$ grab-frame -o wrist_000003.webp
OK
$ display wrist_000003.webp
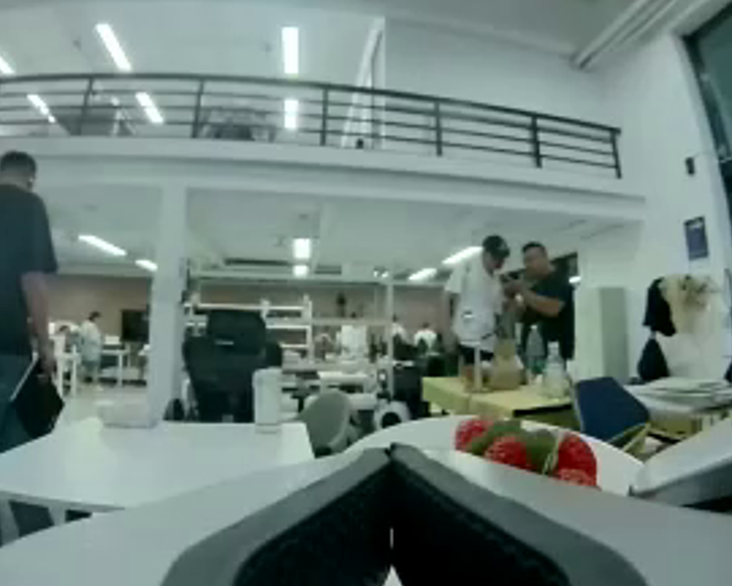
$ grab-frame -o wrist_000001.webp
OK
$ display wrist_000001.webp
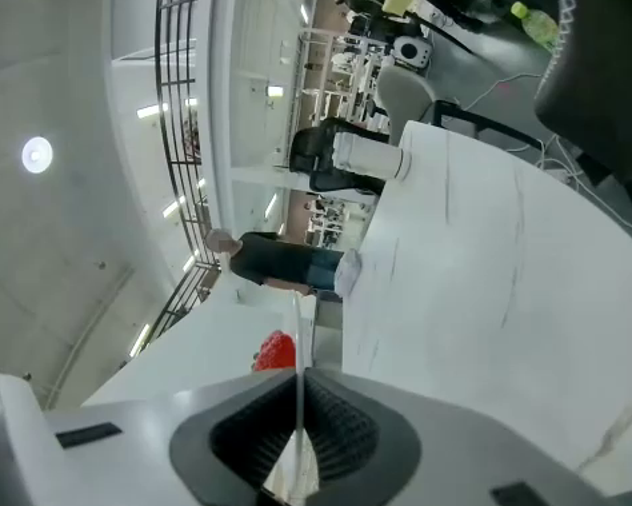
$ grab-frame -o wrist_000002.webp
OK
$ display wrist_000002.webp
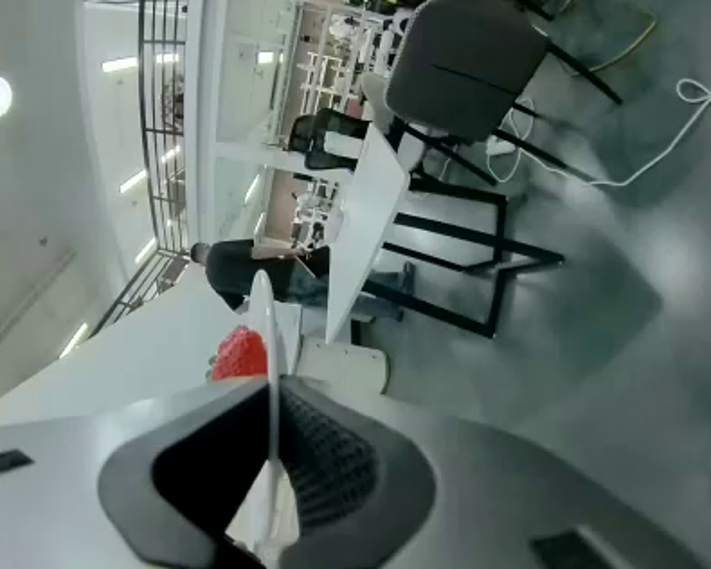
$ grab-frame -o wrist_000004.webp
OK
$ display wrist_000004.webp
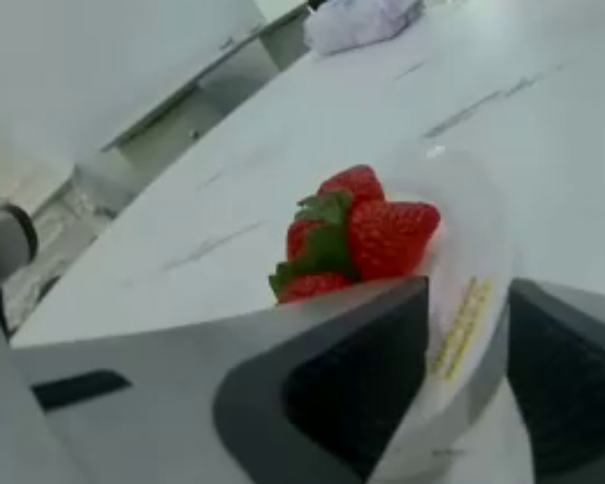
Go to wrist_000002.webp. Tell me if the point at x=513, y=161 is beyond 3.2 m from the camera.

no

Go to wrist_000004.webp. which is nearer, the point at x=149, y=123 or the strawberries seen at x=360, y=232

strawberries seen at x=360, y=232

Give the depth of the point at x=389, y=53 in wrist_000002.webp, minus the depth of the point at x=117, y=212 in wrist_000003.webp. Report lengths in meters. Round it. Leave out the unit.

-1.7

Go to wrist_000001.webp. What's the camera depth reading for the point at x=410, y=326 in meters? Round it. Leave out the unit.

0.3

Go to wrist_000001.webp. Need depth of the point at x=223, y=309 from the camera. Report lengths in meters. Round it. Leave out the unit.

2.2

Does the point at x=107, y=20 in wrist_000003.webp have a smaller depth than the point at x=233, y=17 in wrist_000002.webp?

no

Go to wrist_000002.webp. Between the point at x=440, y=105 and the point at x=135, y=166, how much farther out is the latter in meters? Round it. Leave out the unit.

4.2

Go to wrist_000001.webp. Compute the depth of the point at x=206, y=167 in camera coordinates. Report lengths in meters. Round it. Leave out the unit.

2.8

